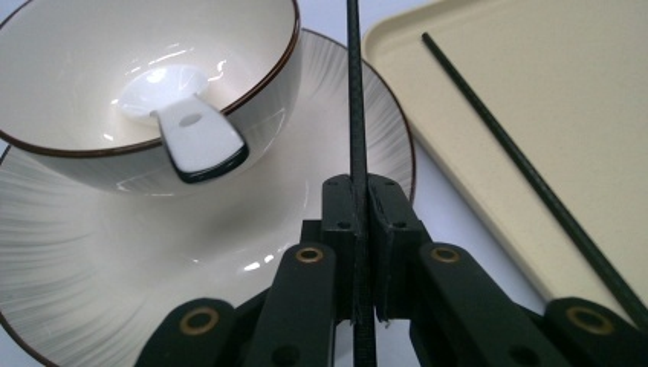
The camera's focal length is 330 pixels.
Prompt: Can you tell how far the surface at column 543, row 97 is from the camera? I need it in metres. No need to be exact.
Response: 0.19

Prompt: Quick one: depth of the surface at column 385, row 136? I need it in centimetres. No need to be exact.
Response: 16

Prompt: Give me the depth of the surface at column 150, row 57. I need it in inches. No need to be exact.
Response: 6

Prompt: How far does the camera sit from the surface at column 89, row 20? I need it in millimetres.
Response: 143

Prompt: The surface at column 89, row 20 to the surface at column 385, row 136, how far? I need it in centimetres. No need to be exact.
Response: 14

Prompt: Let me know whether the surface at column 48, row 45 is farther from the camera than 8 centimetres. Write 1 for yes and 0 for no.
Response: 1

